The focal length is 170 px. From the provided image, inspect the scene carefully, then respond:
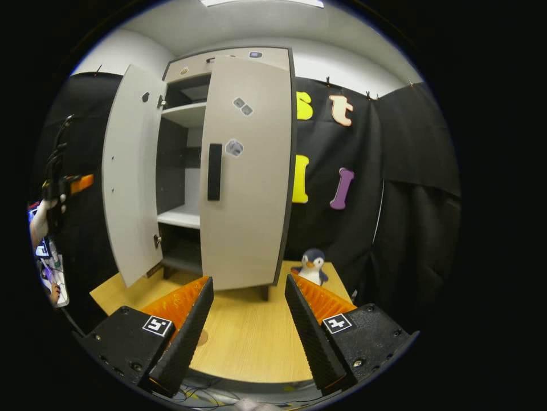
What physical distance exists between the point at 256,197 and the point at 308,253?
0.381m

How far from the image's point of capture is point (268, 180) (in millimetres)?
475

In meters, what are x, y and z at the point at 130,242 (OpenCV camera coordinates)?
(-0.488, 0.136, 0.425)

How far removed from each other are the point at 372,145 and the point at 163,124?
1.295m

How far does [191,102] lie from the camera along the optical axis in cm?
63.9

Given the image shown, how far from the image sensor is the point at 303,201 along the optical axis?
110.3cm

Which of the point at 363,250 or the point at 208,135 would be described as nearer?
the point at 208,135

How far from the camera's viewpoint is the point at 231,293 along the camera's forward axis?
604mm

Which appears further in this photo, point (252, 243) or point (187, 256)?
point (187, 256)

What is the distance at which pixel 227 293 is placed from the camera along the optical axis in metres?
0.600

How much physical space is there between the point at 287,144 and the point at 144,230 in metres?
0.609

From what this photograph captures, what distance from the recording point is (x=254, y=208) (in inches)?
19.00

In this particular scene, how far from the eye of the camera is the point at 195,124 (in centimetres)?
65.6

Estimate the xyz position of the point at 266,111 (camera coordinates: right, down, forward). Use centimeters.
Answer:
(-0.4, -31.3, 43.0)

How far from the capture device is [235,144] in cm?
43.8

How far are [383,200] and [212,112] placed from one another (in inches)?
49.14

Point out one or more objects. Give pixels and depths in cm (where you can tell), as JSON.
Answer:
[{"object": "brown coaster", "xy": [202, 338]}, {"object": "toy penguin", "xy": [314, 265], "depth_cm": 64.0}, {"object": "white cabinet", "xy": [226, 57]}, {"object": "wooden table", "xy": [249, 342], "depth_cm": 34.9}]

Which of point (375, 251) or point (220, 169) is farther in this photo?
point (375, 251)
